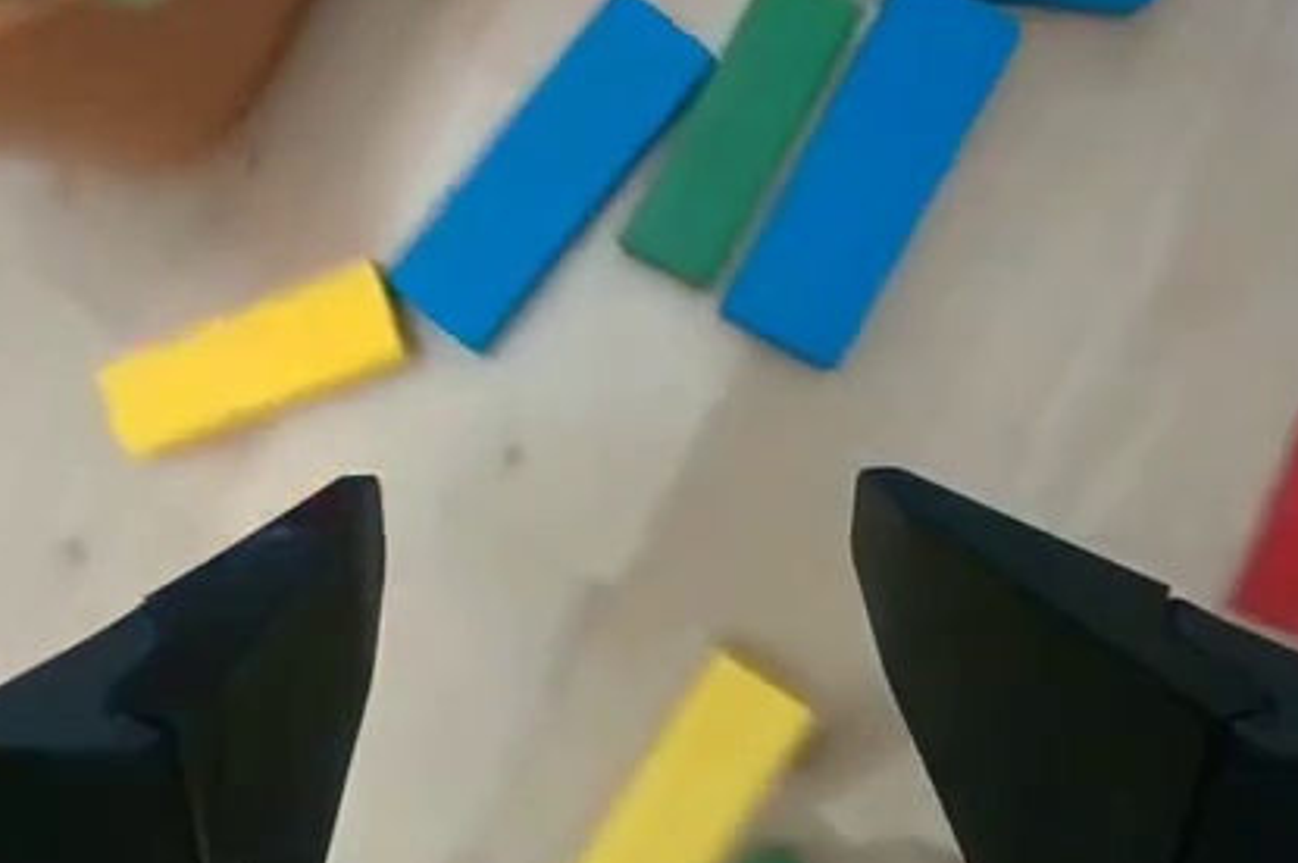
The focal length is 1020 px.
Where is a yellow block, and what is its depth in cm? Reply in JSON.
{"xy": [736, 733], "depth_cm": 22.9}
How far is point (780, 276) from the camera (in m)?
0.23
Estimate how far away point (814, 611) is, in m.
0.24
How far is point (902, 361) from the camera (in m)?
0.24
